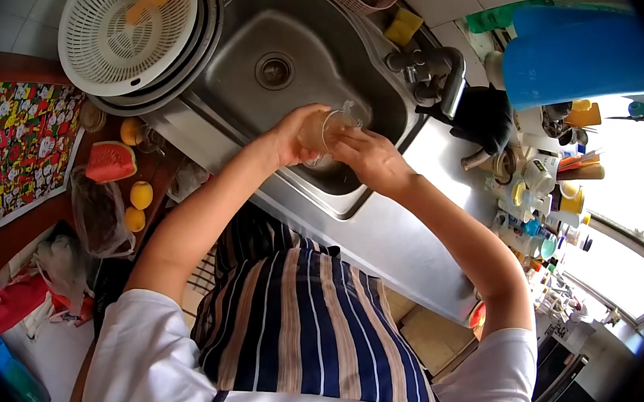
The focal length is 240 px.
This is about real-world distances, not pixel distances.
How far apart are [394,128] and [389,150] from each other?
0.274 m

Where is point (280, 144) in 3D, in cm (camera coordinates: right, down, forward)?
(-5.9, -8.1, 33.5)

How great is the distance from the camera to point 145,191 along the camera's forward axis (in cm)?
49.7

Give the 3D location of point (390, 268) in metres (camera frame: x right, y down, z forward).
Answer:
(0.198, 0.199, 0.659)

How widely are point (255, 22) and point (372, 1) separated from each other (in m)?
0.310

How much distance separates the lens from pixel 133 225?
486mm

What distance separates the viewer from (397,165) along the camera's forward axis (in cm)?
33.3

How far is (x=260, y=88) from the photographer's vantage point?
0.577 meters

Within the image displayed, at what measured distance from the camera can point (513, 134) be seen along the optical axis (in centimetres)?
46.7

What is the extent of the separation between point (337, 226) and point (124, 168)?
54.4 centimetres

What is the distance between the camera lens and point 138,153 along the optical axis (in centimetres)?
46.9

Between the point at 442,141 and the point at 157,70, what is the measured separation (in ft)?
3.638

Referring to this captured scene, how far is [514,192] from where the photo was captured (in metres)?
0.510

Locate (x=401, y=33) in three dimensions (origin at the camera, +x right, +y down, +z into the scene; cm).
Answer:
(18.1, -36.2, 41.1)

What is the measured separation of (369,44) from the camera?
0.443 metres

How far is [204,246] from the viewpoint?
28.3 centimetres
